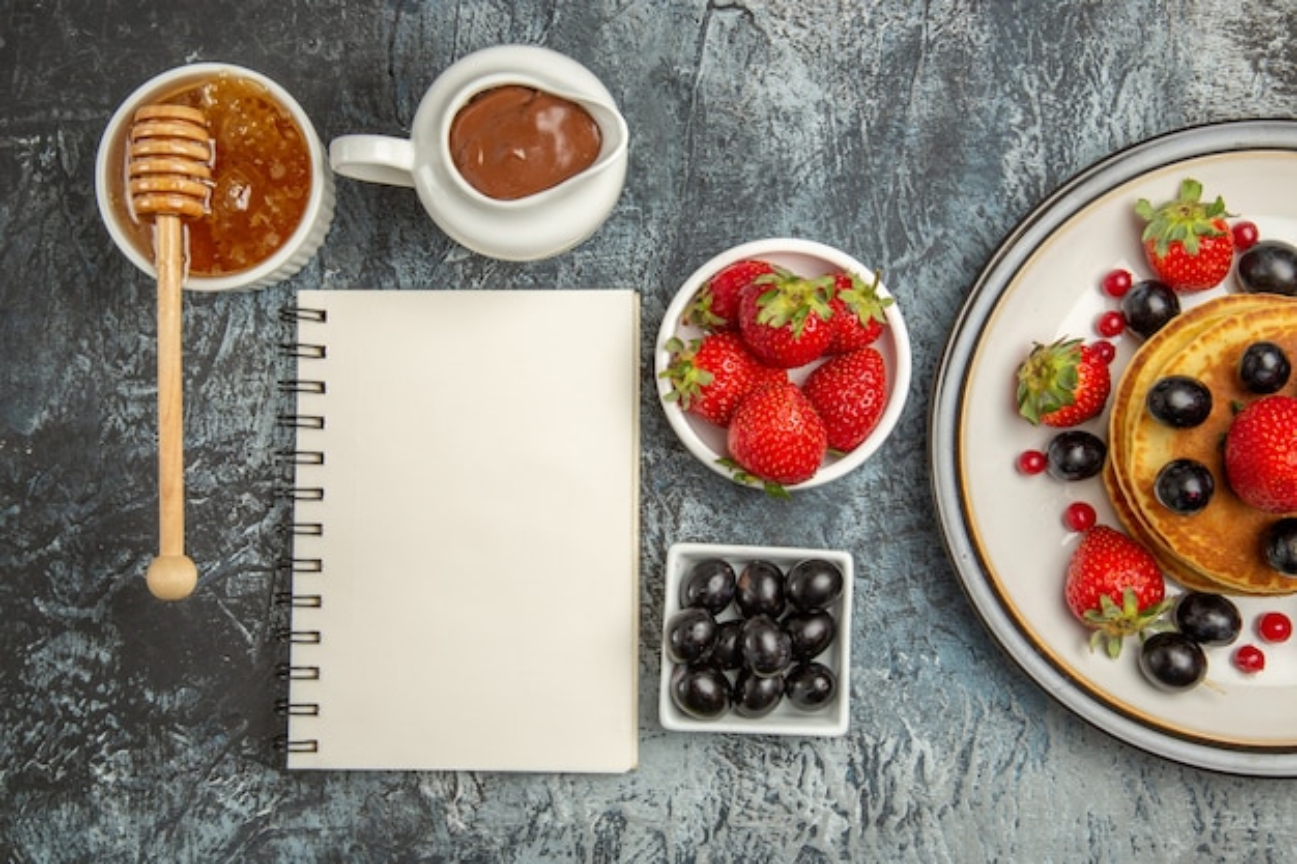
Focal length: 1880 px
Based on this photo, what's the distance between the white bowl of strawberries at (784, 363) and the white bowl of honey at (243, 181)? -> 22.9 cm
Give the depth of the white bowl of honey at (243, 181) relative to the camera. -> 75.8 cm
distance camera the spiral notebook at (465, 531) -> 79.7 cm
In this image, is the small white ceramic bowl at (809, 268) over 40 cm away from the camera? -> yes
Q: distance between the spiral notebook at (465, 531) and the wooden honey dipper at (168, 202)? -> 18.3 cm
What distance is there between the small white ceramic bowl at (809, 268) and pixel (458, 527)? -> 18.3 cm
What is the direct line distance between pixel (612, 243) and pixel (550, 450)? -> 9.2 cm
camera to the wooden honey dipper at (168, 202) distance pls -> 72.7 cm
